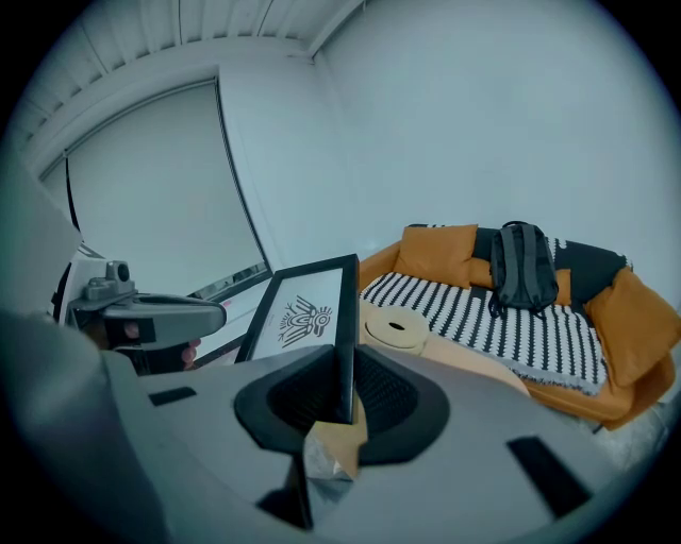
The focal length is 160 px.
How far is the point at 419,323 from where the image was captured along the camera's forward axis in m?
0.470

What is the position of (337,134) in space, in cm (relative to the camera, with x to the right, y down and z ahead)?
(-6.7, -143.5, 140.8)

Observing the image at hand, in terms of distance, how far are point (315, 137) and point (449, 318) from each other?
1832 millimetres

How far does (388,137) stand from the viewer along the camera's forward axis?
1027mm

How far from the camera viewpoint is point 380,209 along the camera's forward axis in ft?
4.705

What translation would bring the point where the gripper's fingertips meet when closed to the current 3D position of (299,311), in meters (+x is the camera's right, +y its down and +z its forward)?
(-0.032, -0.016, 0.027)

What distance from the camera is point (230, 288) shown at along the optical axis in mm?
1416

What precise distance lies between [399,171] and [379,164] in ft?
0.719

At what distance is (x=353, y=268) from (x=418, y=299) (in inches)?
31.21

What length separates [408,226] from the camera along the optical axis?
3.855 feet

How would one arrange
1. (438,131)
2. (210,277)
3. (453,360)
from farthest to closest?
(210,277) → (438,131) → (453,360)

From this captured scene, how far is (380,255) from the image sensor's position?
43.84 inches

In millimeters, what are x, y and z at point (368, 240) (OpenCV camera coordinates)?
(271, -314, 1737)

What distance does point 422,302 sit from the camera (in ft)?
2.582

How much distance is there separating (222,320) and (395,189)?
140.8cm

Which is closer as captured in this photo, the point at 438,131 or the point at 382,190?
the point at 438,131

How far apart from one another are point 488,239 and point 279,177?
1629mm

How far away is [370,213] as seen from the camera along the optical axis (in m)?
1.549

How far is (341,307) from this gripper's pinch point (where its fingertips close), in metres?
0.031

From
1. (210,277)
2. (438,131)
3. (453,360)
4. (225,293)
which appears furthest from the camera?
(225,293)

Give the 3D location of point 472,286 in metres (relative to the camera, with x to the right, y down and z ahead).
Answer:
(0.726, 0.098, 0.759)

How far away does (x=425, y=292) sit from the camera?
84.4 cm

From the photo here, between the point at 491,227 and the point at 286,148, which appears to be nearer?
the point at 491,227

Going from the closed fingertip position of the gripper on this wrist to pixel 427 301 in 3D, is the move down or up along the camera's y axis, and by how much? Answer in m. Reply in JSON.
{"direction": "down", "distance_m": 0.117}

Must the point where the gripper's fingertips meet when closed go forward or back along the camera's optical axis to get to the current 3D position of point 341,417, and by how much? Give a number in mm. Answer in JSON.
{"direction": "back", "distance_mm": 23}

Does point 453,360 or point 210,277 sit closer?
point 453,360

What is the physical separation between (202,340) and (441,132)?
7.954 ft
